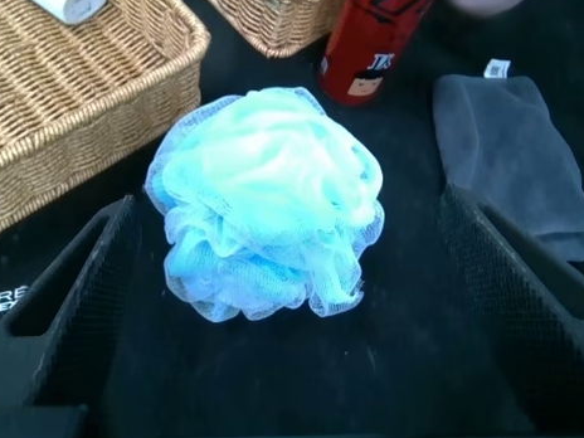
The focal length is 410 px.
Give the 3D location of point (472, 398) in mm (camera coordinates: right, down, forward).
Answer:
(122, 122, 286)

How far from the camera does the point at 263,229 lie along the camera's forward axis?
201mm

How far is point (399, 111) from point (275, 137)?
20.3cm

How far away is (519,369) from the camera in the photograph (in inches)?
3.62

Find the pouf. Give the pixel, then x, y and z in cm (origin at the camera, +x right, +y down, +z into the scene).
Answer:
(264, 200), at (-1.4, -0.9, 20.2)

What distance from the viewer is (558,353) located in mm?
79

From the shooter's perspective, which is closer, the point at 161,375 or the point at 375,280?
the point at 161,375

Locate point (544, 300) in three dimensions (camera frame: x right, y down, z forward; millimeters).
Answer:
(49, 16, 83)

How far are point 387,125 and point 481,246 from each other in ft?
0.92

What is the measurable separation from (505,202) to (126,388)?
1.025 feet

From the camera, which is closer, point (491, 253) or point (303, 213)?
point (491, 253)

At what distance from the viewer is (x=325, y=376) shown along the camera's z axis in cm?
26.8

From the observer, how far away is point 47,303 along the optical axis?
0.08 meters

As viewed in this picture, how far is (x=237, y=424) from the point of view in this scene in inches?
9.60

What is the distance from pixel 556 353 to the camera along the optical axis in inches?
3.14

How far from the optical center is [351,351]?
27.8 centimetres

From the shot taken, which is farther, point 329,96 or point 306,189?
point 329,96

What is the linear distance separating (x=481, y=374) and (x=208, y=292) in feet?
0.66
